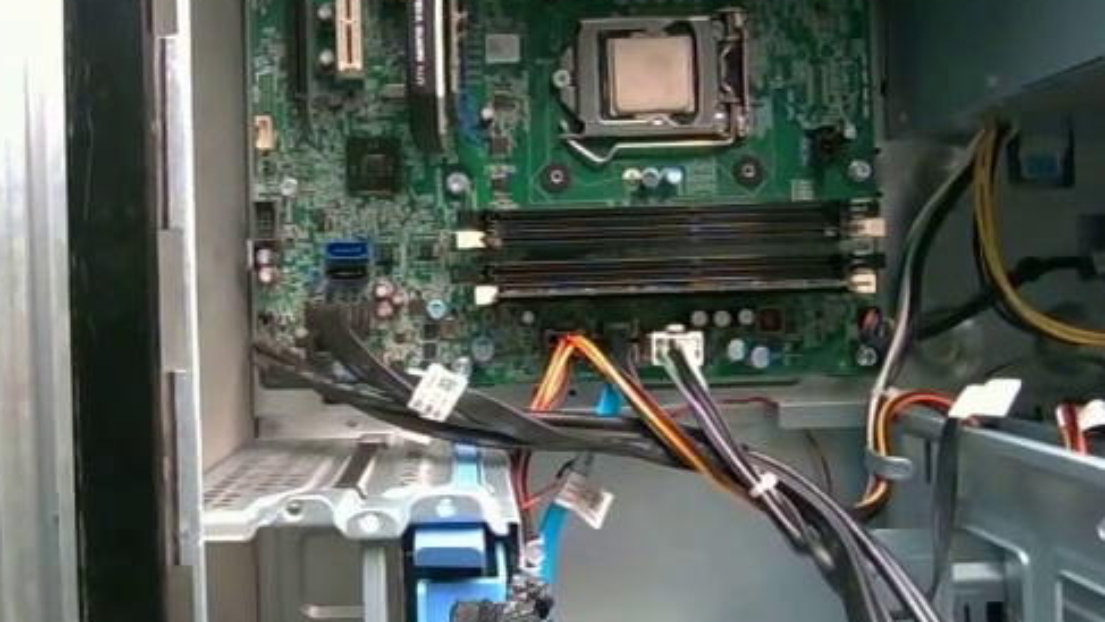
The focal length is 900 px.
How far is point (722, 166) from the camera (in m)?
0.352
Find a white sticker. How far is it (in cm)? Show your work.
Location: (981, 400)
Endpoints: (956, 397), (1015, 397)
Size in pixels = 1015 - 956 = 59 px
Real size ~ 1.9 cm
Depth = focal length * real size / size in pixels = 900 * 1.9 / 59 = 29.0 cm
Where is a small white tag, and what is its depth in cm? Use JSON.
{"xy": [436, 393], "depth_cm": 28.2}
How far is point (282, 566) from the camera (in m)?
0.367
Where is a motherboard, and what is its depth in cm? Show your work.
Location: (563, 76)
Endpoints: (254, 83), (871, 75)
Size in pixels = sqrt((871 - 254)**2 + (83 - 75)**2) = 617 px
Real size ~ 24.3 cm
Depth = focal length * real size / size in pixels = 900 * 24.3 / 617 = 35.4 cm
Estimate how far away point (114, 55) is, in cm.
19.8
